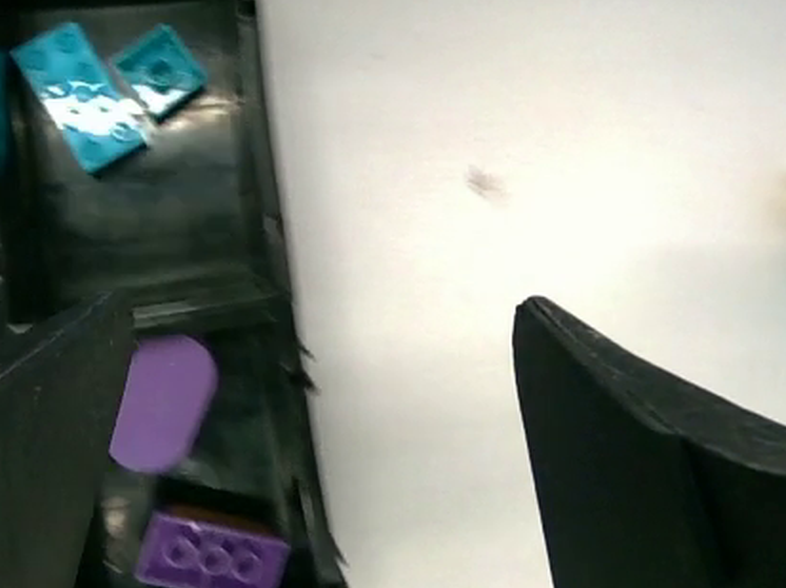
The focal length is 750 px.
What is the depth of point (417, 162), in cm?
39.4
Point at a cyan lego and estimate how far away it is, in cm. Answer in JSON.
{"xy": [58, 61], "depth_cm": 33.8}
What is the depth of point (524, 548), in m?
0.403
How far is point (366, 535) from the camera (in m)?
0.385
